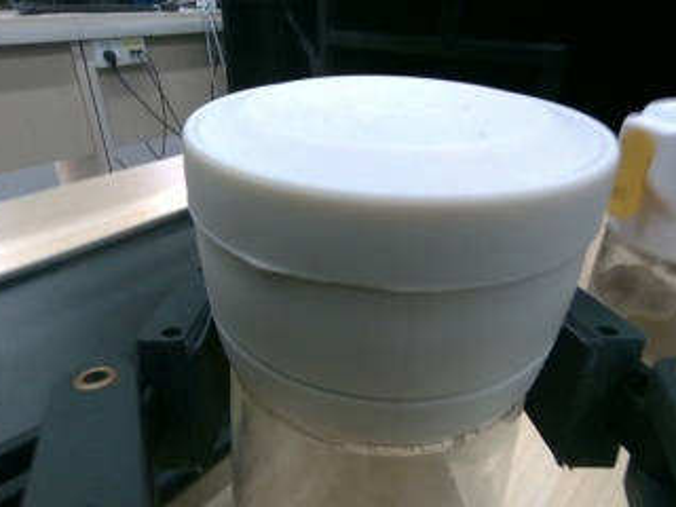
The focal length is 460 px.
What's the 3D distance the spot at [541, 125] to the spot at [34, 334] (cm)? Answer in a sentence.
The distance is about 28.7 centimeters.
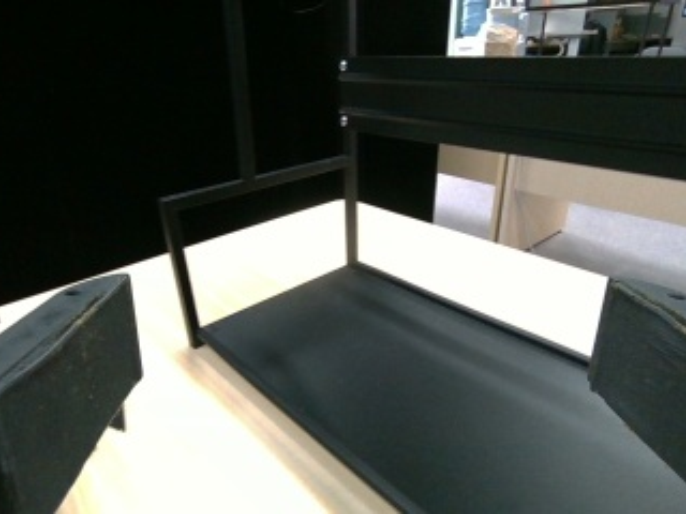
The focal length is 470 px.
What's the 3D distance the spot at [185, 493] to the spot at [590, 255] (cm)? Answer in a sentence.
The distance is about 213.8 centimeters.
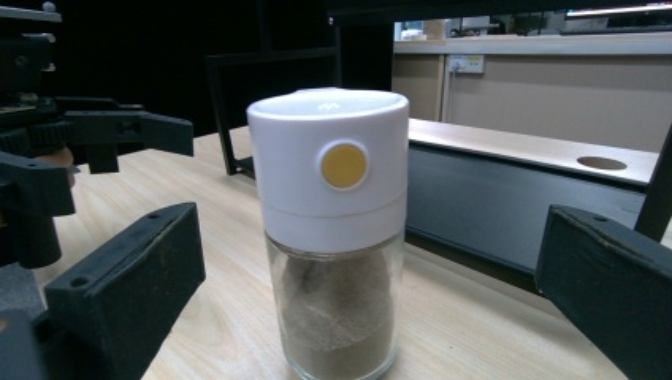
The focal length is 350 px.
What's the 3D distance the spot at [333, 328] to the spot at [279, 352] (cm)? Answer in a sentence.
The distance is about 6.0 centimeters.
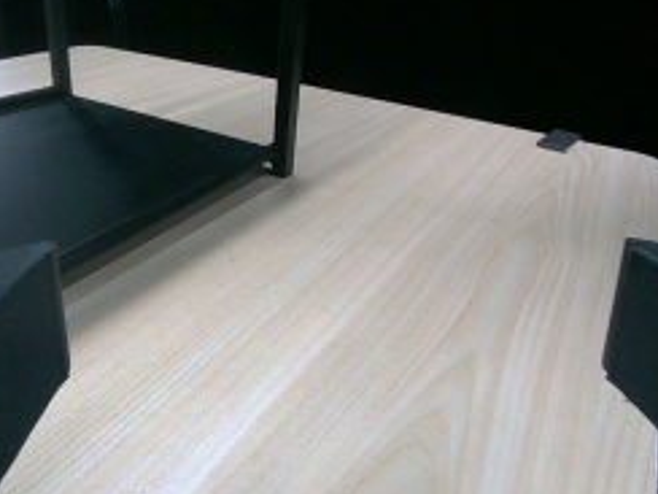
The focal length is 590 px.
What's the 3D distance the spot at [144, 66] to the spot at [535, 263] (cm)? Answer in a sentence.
The distance is about 44.8 centimeters.
